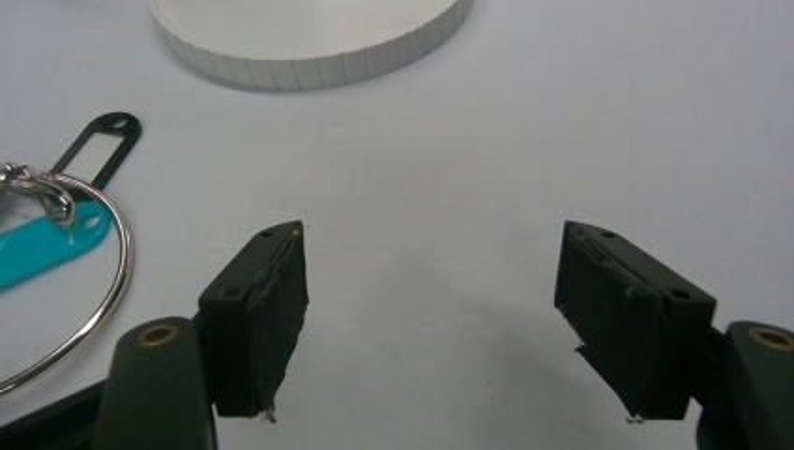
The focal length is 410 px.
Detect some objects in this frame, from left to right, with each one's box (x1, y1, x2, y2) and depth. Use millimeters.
- teal plastic key tag: [0, 201, 110, 291]; 139 mm
- black plastic key tag: [51, 112, 142, 189]; 171 mm
- white round lid: [152, 0, 474, 90]; 180 mm

